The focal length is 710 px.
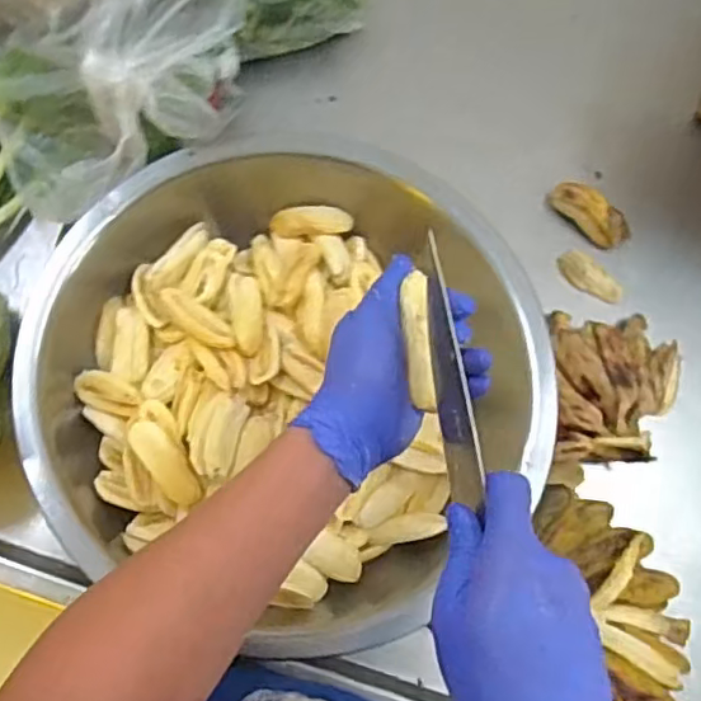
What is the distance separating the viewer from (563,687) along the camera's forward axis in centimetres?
34.8

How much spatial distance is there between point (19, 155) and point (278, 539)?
1.651 feet

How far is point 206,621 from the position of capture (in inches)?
14.50

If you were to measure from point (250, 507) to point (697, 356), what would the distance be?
57.9cm

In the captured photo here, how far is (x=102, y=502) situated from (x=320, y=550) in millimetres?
204

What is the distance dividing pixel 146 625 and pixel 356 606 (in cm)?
29.5

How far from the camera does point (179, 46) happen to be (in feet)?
2.114

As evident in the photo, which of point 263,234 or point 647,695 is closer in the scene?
point 647,695

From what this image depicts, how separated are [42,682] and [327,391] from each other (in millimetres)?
231

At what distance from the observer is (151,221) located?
2.234 ft

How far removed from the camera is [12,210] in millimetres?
713

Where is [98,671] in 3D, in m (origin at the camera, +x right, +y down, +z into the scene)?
(-0.133, 0.168, 0.341)

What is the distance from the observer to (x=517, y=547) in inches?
14.67

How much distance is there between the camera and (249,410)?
616 mm

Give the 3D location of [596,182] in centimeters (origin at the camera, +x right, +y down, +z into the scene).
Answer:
(25.0, -17.6, 83.2)

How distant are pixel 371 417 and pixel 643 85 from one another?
62.8 cm

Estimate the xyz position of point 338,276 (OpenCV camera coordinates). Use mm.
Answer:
(-20, -68, 692)

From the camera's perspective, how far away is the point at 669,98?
0.873 metres

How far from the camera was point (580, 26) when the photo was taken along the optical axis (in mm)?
904
